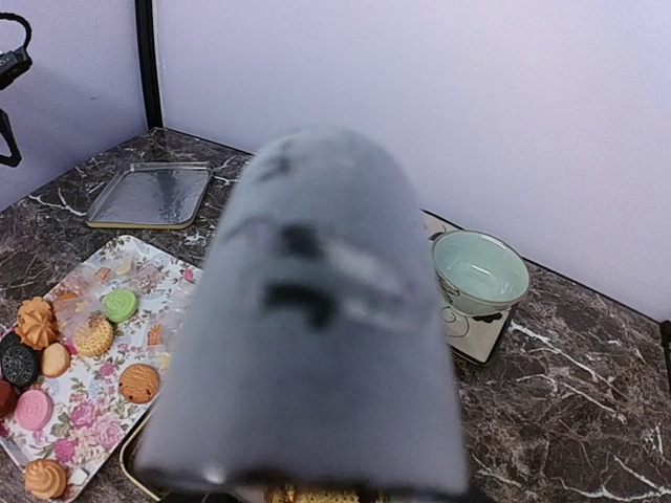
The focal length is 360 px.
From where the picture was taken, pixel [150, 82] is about 28.2in away.
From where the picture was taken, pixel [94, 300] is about 14.1in away.
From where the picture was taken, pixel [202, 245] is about 18.1in away.
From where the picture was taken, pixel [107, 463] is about 9.1in away.
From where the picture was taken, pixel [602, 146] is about 14.8in away.
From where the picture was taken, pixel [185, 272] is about 16.1in away.
